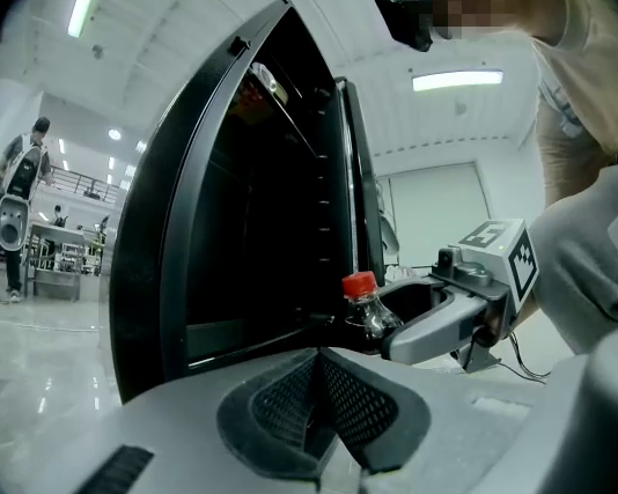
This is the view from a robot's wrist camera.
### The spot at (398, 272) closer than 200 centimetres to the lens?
No

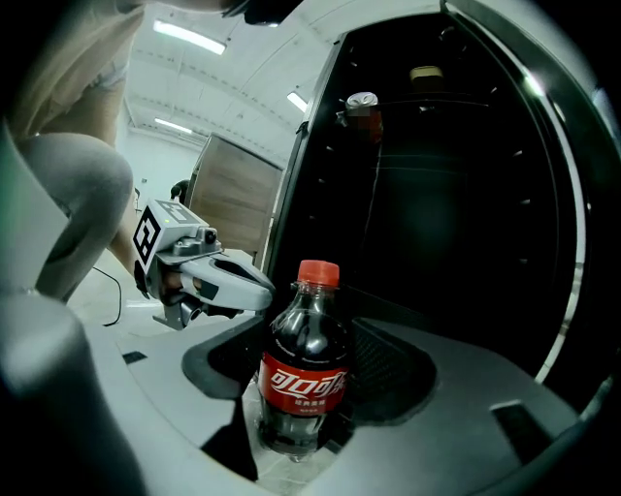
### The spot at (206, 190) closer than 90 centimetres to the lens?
Yes

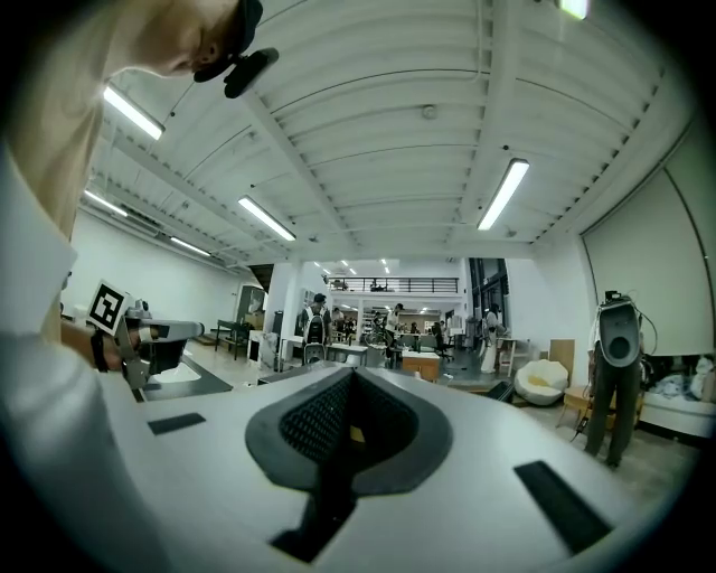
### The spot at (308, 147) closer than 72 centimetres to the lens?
No

